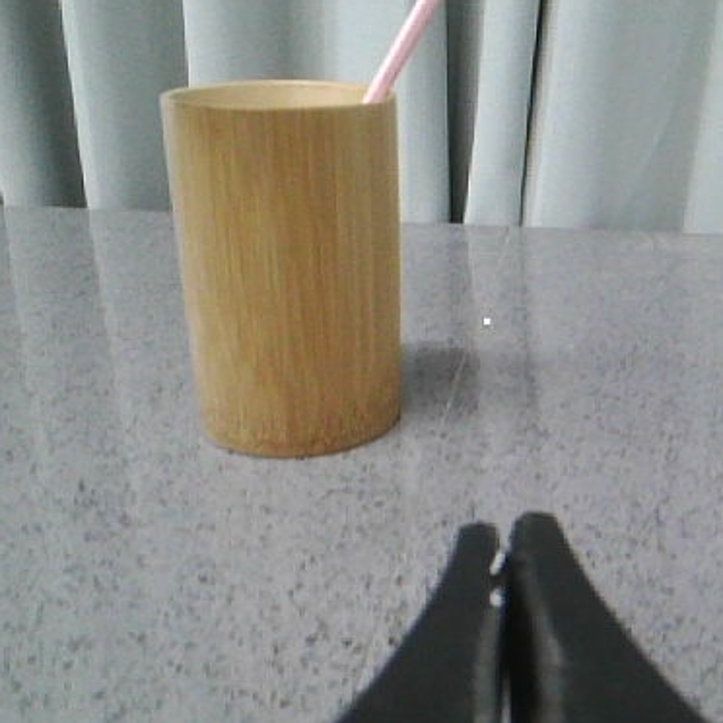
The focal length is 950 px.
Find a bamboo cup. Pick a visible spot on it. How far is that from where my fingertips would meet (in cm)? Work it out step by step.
Where the fingertips would meet: at (529, 591), depth ≈ 11.7 cm
Bamboo cup: at (284, 166), depth ≈ 31.8 cm
Ahead = object depth - fingertip depth = 31.8 - 11.7 = 20.1 cm
Right of the fingertips ≈ -7.6 cm
Down from the fingertips ≈ -8.6 cm
Distance = √(ahead² + right² + down²) = √(20.1² + (-7.6)² + (-8.6)²) = 23.1 cm
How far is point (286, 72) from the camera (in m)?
0.70
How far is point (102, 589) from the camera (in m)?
0.28
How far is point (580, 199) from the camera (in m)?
0.69
